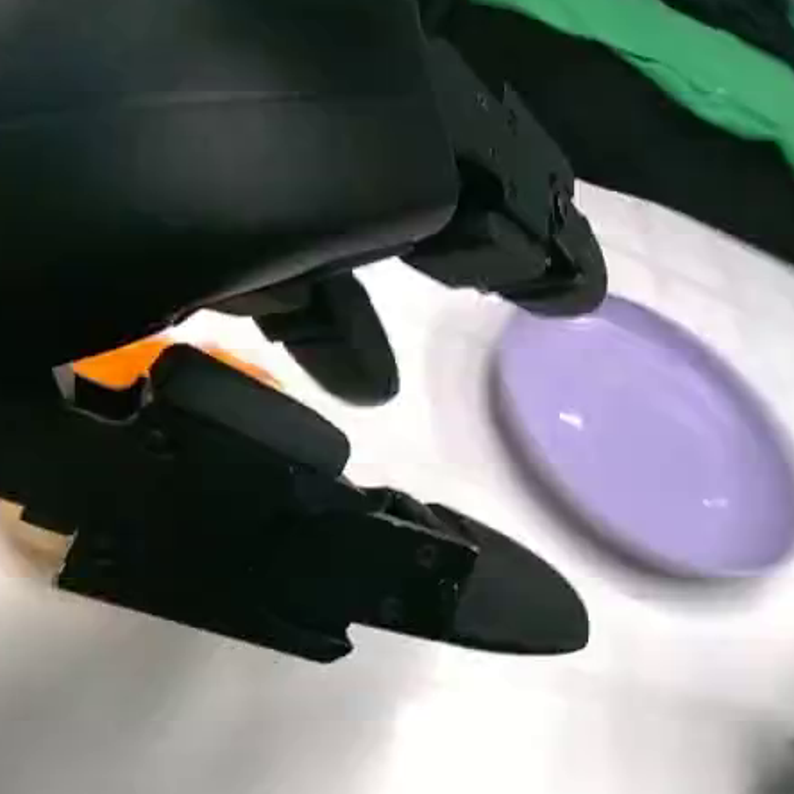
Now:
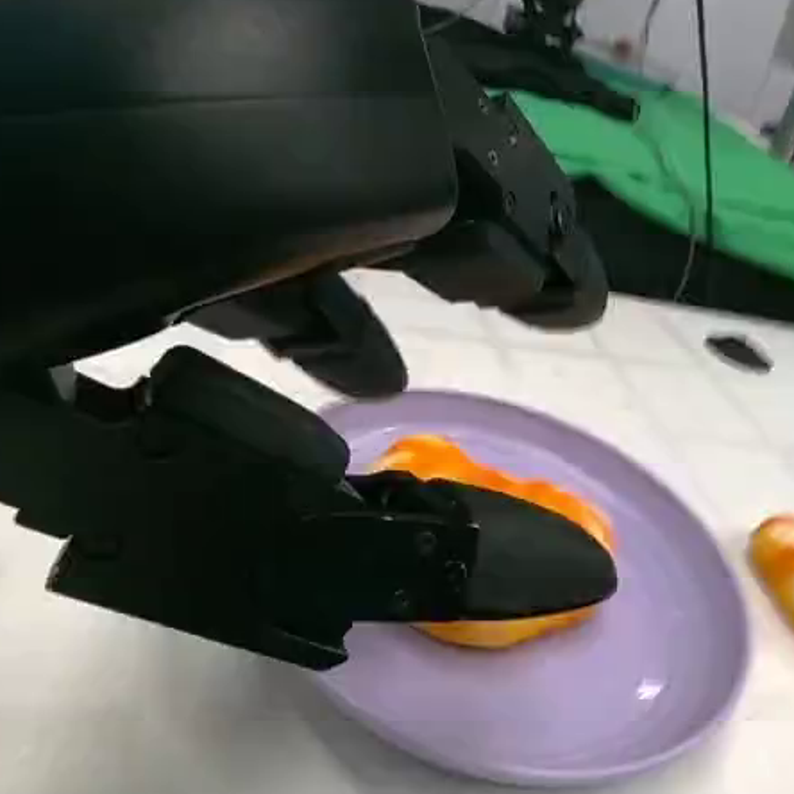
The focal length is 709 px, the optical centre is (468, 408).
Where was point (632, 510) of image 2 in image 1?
[740, 426]
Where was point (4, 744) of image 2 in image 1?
[352, 446]
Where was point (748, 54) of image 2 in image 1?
out of view
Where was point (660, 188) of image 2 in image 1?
out of view
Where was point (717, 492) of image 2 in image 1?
out of view
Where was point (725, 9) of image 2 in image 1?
out of view
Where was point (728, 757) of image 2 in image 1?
[767, 600]
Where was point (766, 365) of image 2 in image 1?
out of view
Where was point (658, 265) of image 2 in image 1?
out of view
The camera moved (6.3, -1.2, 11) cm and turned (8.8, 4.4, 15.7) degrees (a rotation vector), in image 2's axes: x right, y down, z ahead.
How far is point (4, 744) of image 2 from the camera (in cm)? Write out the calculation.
Same point in image 1: (352, 446)
Lens distortion: too large to triangulate
Depth by eye ≈ 18.7 cm
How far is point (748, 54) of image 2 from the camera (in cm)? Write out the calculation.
Same point in image 1: out of view, so can't triangulate
Depth by eye ≈ 176.7 cm
